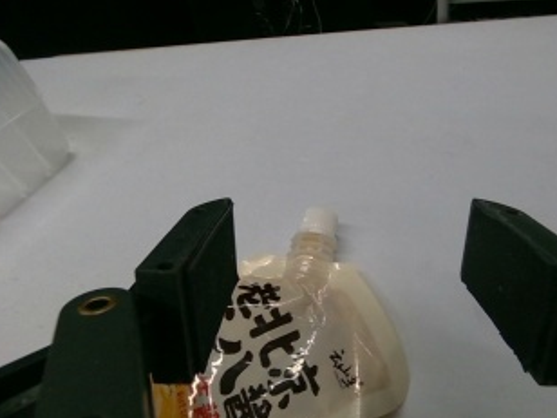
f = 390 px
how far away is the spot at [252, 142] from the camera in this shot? ~286 millimetres
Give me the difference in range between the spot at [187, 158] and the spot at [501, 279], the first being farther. ~211 millimetres
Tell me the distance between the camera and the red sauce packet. I can't see the red sauce packet here.
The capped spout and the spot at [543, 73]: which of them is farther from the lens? the spot at [543, 73]
